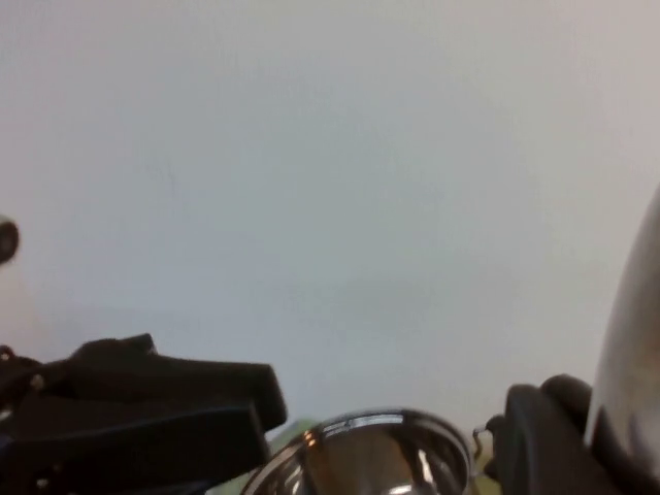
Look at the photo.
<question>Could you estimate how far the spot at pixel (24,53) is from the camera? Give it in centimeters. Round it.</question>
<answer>64 centimeters</answer>
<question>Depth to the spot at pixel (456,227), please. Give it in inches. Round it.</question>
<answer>24 inches</answer>
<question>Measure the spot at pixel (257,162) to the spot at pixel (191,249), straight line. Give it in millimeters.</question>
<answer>128 millimeters</answer>
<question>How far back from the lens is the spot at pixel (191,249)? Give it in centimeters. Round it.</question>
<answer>68 centimeters</answer>
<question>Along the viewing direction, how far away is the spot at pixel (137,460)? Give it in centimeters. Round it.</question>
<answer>17 centimeters</answer>
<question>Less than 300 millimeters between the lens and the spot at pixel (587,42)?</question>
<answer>no</answer>
